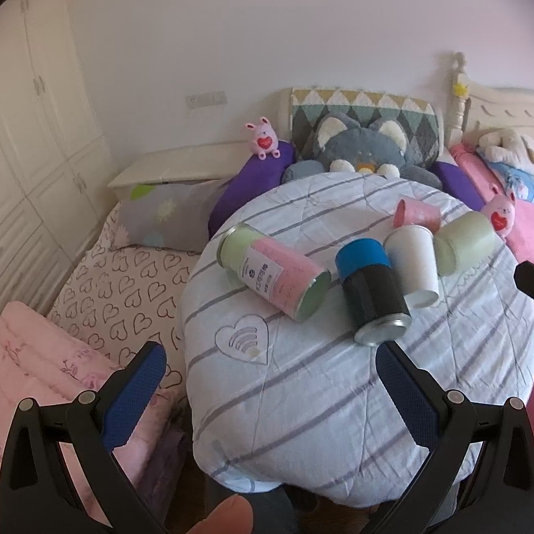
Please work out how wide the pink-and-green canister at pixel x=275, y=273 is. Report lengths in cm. 6.3 centimetres
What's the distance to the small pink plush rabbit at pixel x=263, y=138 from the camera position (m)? 0.877 metres
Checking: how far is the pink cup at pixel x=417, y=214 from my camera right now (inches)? 12.7 inches
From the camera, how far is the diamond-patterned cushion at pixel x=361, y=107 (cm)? 86.9 centimetres
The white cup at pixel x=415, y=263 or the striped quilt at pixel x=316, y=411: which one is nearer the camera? the striped quilt
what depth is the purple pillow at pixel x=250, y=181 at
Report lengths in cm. 80.4 centimetres
